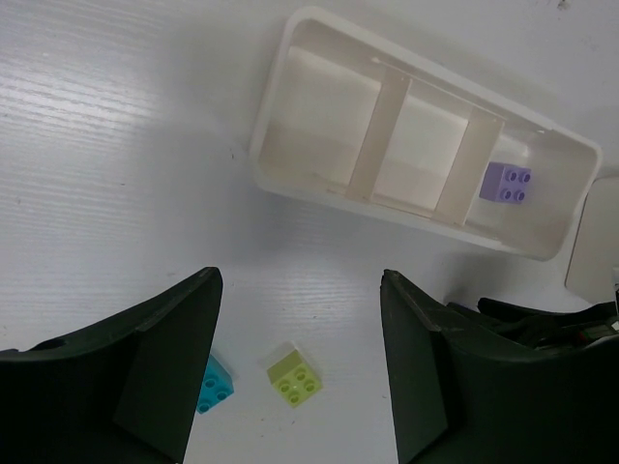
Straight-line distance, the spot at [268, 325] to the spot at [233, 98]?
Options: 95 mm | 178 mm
178 mm
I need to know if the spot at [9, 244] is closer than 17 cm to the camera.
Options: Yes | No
No
